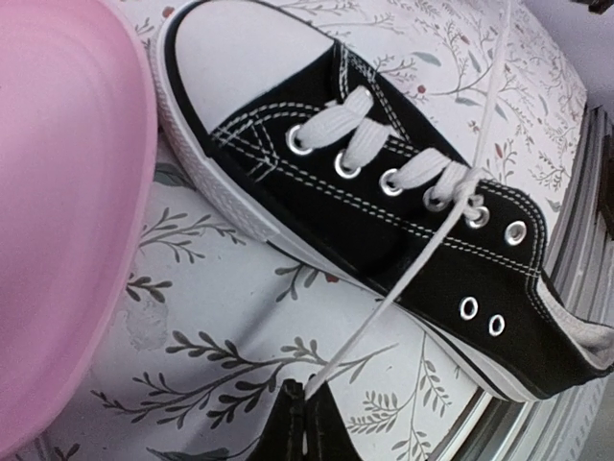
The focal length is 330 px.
Query: From where this photo was taken, how far away is pixel x=453, y=165?
A: 103 mm
B: 188 mm
Result: A
Query: What's the distance from my viewpoint to pixel x=239, y=375?
A: 65 mm
B: 105 mm
Result: B
Query: Could you check if pixel x=341, y=364 is closer to the camera than 200 mm?
A: No
B: Yes
Result: B
